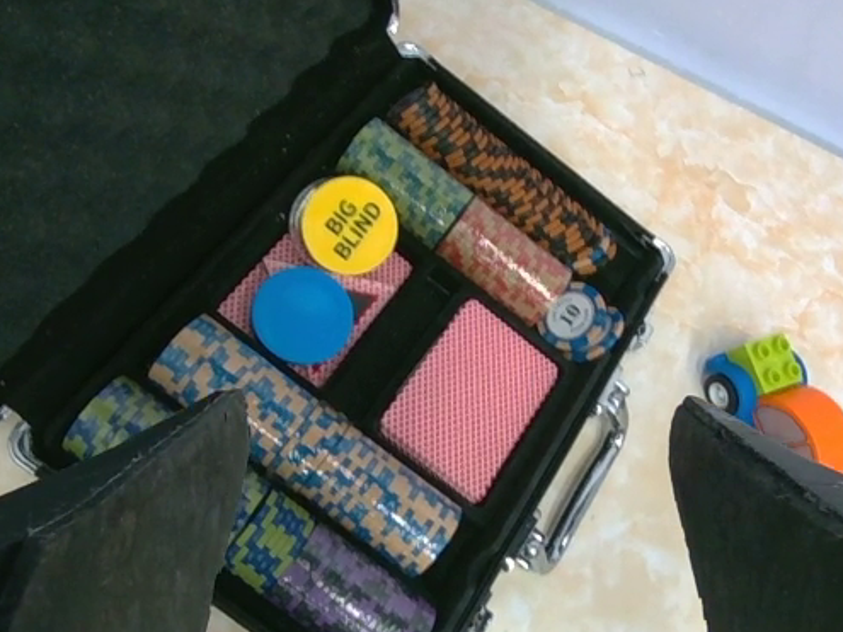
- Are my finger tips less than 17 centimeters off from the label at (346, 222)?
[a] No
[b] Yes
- a
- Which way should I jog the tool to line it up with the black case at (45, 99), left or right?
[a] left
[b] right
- a
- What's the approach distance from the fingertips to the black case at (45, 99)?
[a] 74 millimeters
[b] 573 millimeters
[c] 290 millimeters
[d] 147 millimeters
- d
